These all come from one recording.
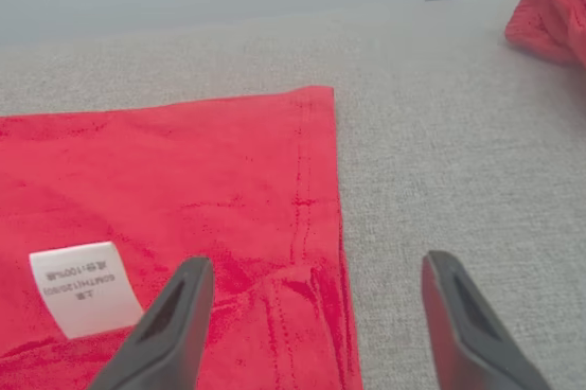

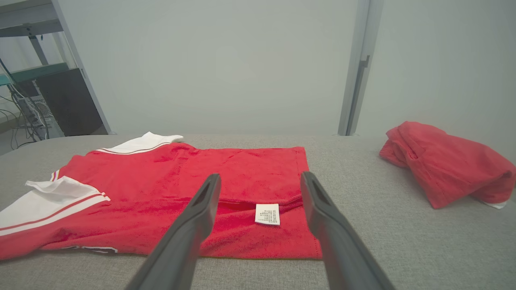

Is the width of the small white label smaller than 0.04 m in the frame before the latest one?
Yes
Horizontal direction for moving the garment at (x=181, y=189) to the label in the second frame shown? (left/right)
right
